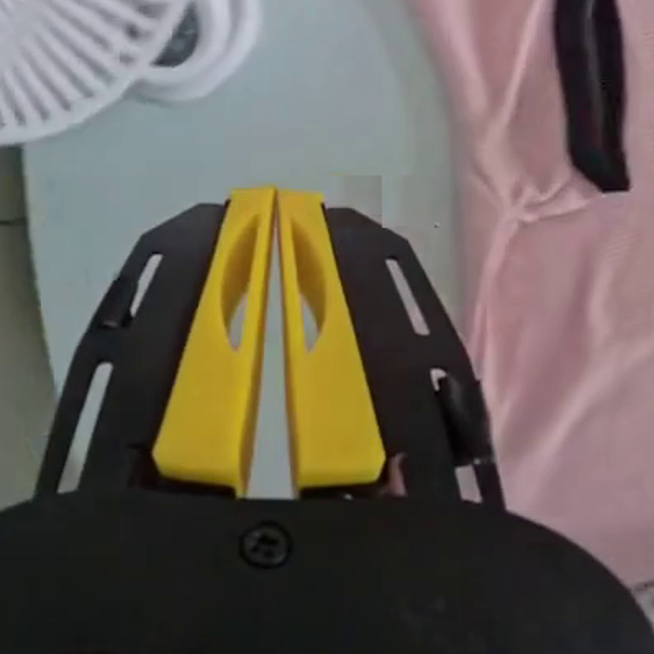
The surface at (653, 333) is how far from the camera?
About 25.6 centimetres
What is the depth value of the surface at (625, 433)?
About 27.5 centimetres
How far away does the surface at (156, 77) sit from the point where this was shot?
About 25.0 centimetres
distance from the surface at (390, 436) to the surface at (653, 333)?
About 26.6 centimetres
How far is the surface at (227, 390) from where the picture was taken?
About 7.6 centimetres
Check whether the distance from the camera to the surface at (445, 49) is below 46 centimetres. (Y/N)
Y
